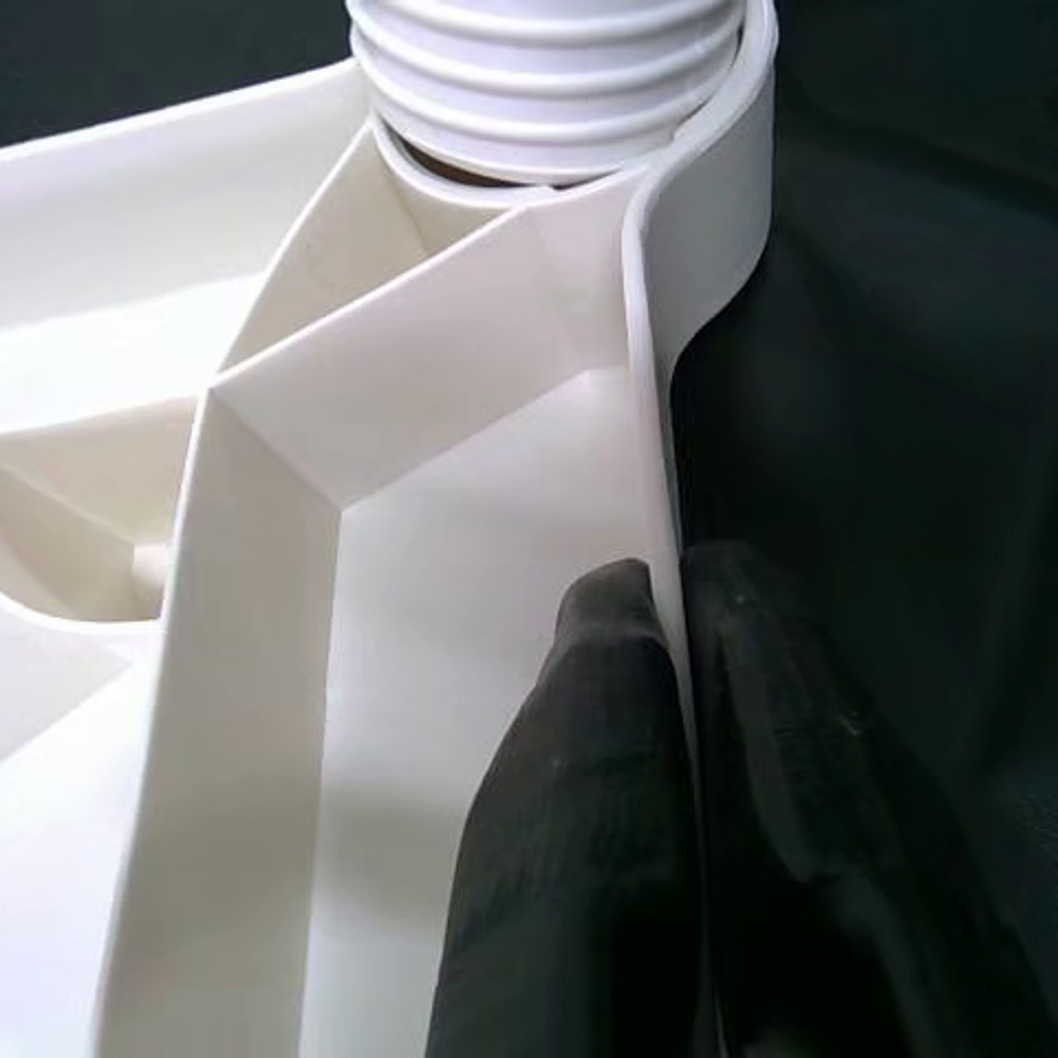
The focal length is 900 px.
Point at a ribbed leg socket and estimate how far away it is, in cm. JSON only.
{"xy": [547, 76], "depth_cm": 9.6}
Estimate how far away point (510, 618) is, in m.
0.130
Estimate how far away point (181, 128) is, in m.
0.150
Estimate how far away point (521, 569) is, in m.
0.134
